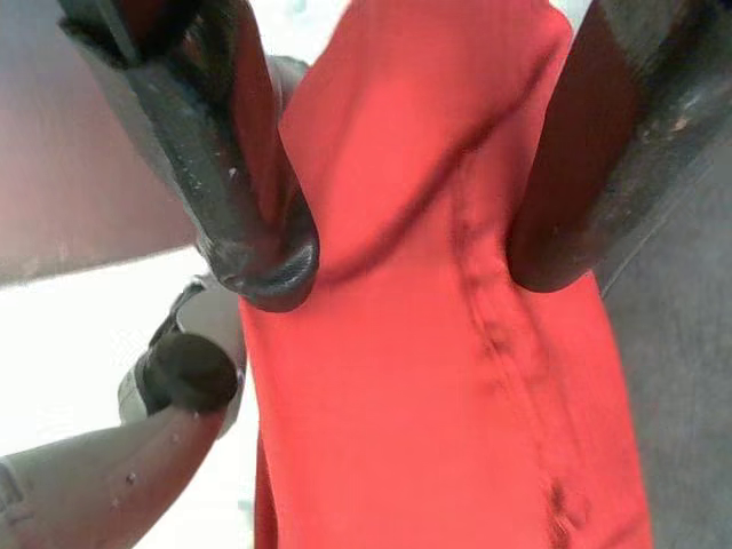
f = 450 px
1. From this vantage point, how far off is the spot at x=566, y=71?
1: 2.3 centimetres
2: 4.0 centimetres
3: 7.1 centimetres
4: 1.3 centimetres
3: 7.1 centimetres
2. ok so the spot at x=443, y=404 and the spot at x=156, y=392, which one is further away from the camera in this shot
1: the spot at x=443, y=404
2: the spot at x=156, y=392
2: the spot at x=156, y=392
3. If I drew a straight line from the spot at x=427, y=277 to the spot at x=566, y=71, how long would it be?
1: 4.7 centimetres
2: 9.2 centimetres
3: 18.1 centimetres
1: 4.7 centimetres
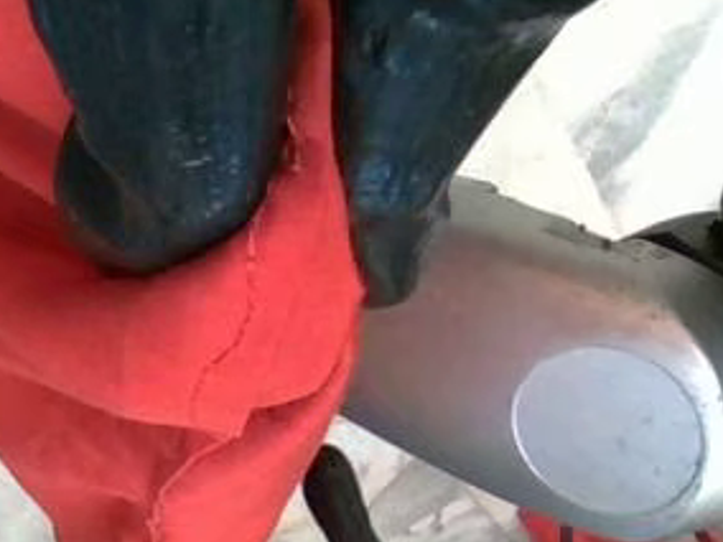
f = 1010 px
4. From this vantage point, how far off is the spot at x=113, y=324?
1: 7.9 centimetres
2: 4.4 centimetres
1: 7.9 centimetres
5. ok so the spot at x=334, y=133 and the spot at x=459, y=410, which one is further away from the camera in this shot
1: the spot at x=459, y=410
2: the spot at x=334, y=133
1: the spot at x=459, y=410
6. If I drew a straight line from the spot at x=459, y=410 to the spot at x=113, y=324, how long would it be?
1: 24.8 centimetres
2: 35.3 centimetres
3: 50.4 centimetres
1: 24.8 centimetres
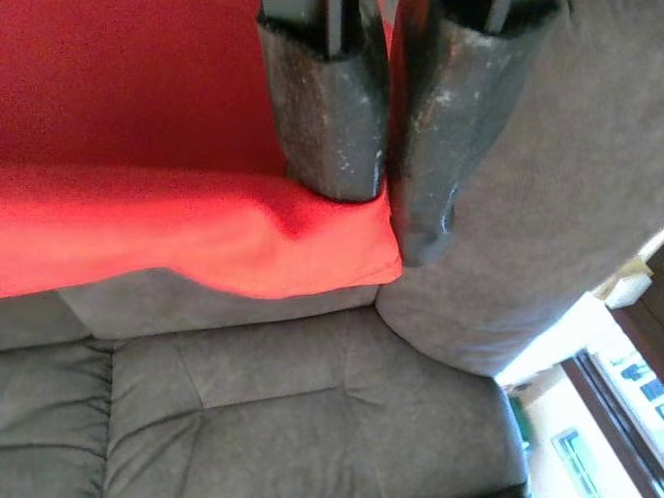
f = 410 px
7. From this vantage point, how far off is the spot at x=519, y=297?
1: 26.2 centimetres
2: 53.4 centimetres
2: 53.4 centimetres
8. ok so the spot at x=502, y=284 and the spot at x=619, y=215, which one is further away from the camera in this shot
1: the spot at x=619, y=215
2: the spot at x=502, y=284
2: the spot at x=502, y=284
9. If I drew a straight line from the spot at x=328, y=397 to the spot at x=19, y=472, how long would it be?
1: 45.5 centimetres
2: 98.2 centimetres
1: 45.5 centimetres
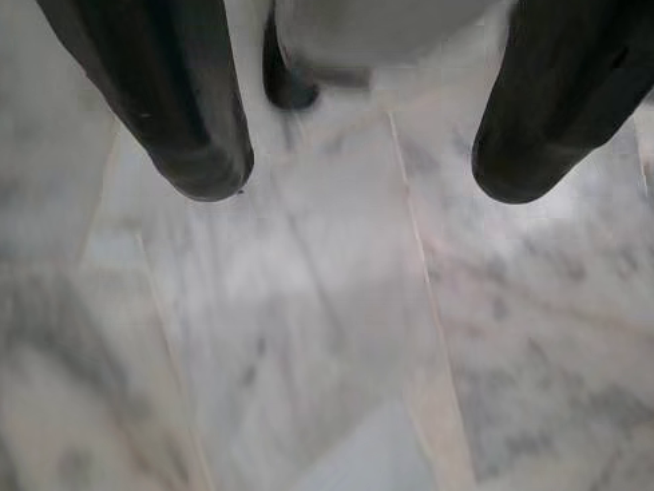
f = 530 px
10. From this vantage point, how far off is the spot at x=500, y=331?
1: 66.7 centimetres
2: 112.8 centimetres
1: 66.7 centimetres
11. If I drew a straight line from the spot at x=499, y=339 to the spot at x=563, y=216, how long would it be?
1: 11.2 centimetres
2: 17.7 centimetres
2: 17.7 centimetres
